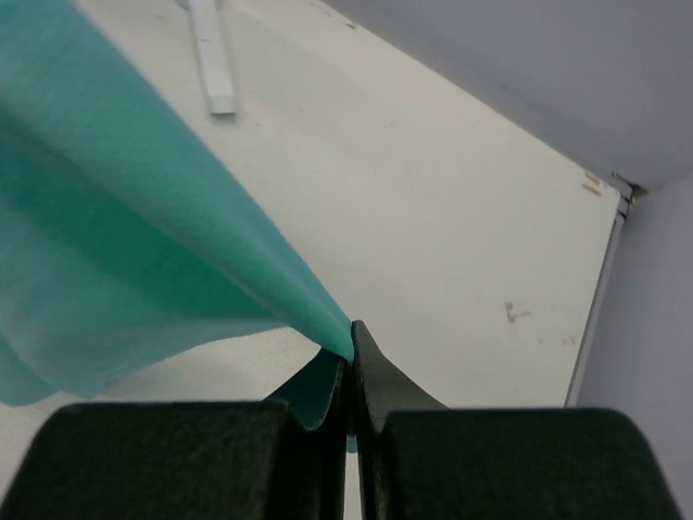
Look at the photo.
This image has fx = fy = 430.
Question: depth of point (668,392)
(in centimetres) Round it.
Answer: 43 centimetres.

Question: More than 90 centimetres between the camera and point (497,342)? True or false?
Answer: False.

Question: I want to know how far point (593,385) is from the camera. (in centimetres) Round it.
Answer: 52 centimetres.

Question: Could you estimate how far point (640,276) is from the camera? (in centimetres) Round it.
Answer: 56 centimetres.

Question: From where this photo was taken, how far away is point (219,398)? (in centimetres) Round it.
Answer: 39 centimetres.

